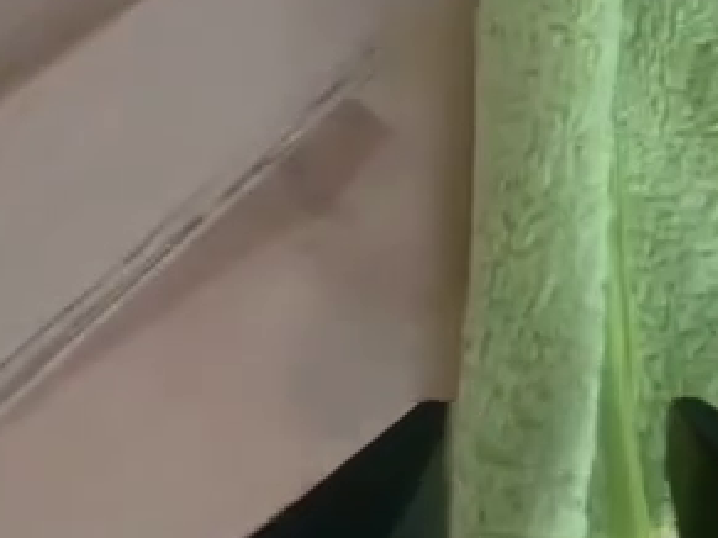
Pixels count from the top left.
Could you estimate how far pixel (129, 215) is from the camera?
15.4 cm.

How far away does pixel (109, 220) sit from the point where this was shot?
15.3 cm.

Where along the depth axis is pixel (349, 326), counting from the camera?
15.0 cm.

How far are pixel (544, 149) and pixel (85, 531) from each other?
9.9 cm.

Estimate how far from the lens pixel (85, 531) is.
13.3 cm.

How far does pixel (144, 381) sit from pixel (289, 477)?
3.0 cm.

